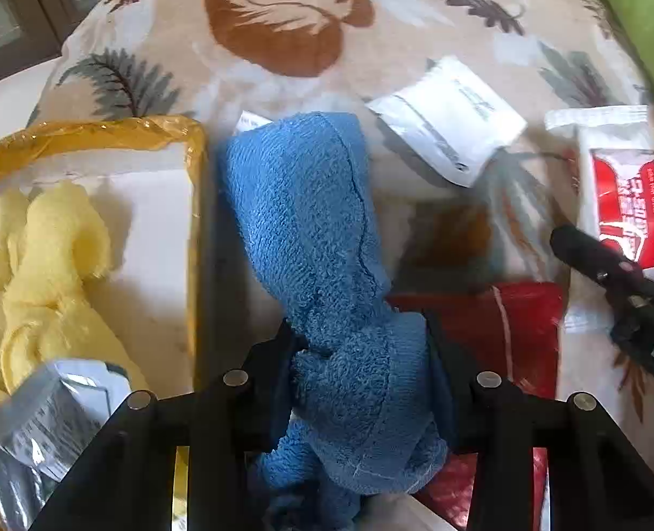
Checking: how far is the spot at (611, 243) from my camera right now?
114 millimetres

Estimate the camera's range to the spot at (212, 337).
128 millimetres

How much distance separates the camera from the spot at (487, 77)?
185 millimetres

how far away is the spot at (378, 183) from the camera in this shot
156 millimetres

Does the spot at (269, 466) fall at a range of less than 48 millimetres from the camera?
no

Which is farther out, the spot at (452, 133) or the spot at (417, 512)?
the spot at (452, 133)

